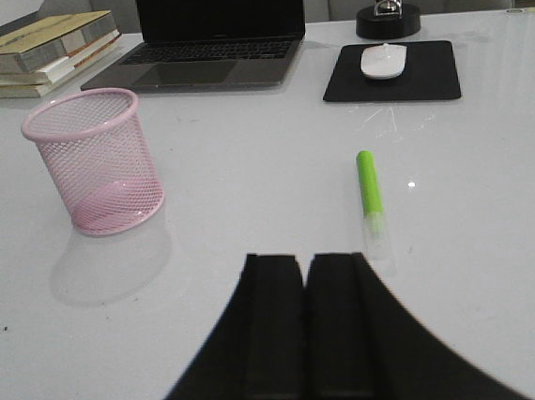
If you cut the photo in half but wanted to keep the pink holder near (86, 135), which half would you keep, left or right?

left

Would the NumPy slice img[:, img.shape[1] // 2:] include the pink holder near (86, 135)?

no

